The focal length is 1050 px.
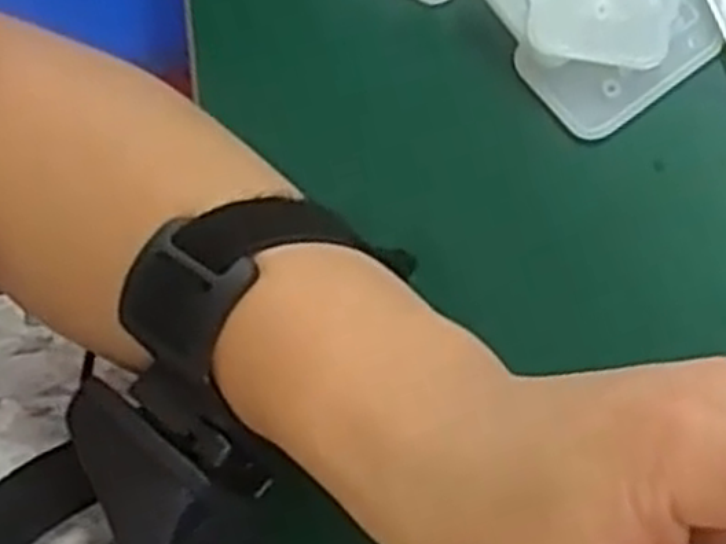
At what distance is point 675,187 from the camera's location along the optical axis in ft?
1.035

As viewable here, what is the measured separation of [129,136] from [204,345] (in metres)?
0.088

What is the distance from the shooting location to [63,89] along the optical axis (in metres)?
0.320

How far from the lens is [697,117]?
0.317 metres

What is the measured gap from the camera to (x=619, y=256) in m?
0.322

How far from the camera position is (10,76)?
12.50 inches

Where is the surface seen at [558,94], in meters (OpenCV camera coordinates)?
(0.061, -0.056, 0.326)

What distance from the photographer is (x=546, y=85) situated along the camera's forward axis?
32.7cm

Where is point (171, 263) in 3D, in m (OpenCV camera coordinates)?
(-0.045, -0.002, 0.267)

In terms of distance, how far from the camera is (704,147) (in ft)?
1.031

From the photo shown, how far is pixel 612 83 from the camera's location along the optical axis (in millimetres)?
321

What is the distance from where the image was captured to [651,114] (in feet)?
1.048

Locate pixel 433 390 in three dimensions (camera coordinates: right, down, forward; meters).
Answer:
(0.016, 0.026, 0.226)
